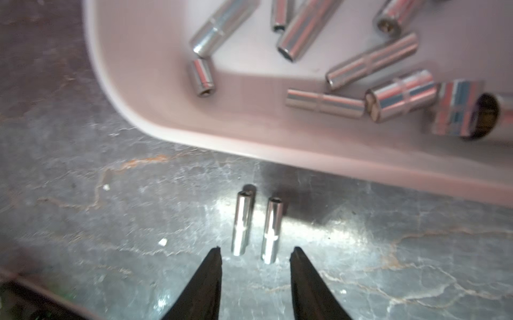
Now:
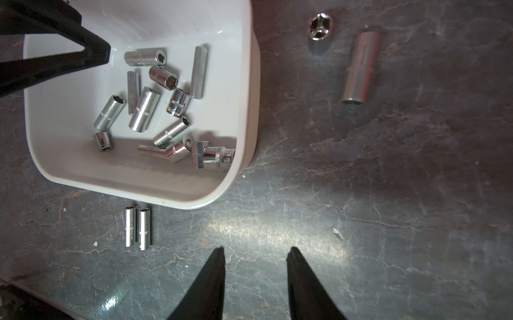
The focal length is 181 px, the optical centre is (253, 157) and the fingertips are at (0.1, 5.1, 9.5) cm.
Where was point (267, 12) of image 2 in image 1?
out of view
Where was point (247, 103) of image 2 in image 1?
out of view
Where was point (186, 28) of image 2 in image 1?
out of view
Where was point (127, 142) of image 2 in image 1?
[250, 82]
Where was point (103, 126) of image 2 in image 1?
[206, 47]
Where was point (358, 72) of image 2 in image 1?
out of view
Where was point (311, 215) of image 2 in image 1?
out of view
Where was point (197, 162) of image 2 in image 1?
[449, 122]
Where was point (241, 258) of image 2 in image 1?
[469, 292]
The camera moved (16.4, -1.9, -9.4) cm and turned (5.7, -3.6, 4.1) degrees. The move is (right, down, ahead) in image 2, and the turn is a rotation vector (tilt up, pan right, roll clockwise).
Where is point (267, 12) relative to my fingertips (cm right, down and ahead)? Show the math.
In image 1: out of view, so can't triangulate
Depth by eye ≈ 16.9 cm
Right of the camera ≈ 1.4 cm
Down from the camera ≈ -12.8 cm
Offset = (right, down, depth) - fingertips = (1.4, -12.8, 16.9) - (0.1, 5.1, 9.5) = (1.3, -17.9, 7.4) cm
Would closing now pinch that exact spot? no
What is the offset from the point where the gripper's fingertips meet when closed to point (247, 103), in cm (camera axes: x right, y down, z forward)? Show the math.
In image 1: out of view, so can't triangulate
Depth by eye ≈ 11.2 cm
Right of the camera ≈ -0.3 cm
Down from the camera ≈ -3.2 cm
Offset = (right, down, depth) - fingertips = (-0.3, -3.2, 11.2) - (0.1, 5.1, 9.5) = (-0.4, -8.3, 1.7) cm
Would closing now pinch that exact spot? no
